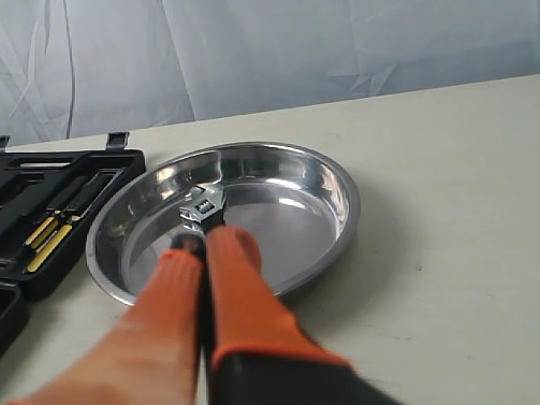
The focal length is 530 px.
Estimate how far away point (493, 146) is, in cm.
52.0
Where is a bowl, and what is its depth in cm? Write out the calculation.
Position in the image: (296, 204)
Edges: (91, 228), (359, 213)
Span in the image = sqrt((359 - 91)^2 + (228 - 213)^2) = 268 px
Actual span ≈ 23.5 cm
Distance = focal length * actual span / span in the image = 530 * 23.5 / 268 = 46.5 cm
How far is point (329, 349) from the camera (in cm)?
35.9
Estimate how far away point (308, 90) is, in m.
0.76
